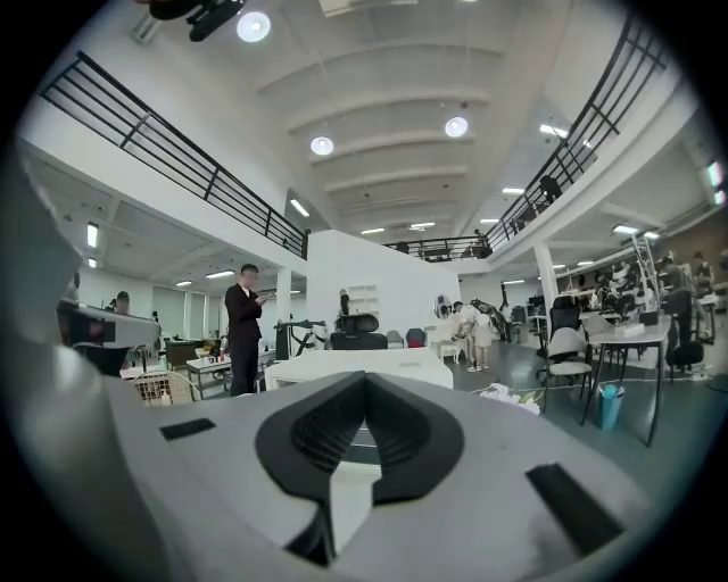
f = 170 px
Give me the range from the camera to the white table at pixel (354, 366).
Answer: ~0.39 m.
